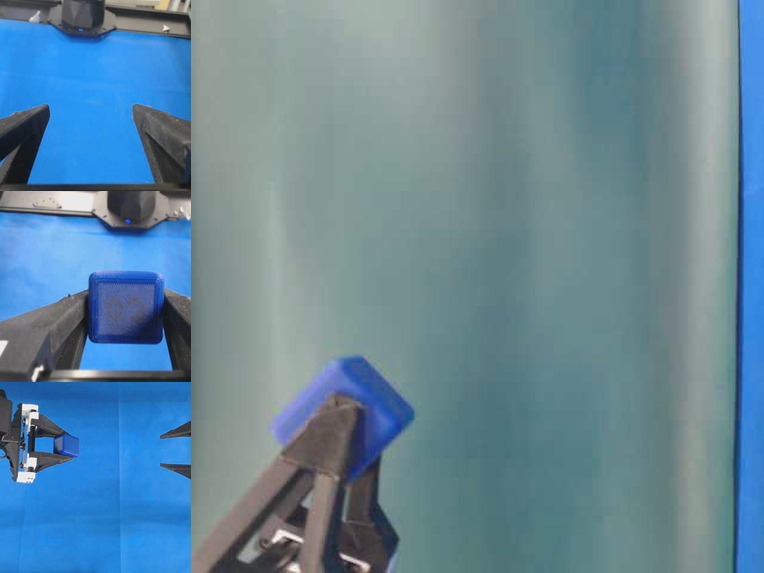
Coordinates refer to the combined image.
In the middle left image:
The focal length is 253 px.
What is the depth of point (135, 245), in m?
0.594
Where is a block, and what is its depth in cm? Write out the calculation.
Pixel: (126, 307)
Endpoints: (88, 307), (162, 307)
Size in the image = 162 − 88 = 74 px
Physical size ≈ 4.1 cm
Distance from the camera = focal length × physical size / size in the image = 253 × 4.1 / 74 = 14.0 cm
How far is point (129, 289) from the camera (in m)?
0.140
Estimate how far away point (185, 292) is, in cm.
51.1
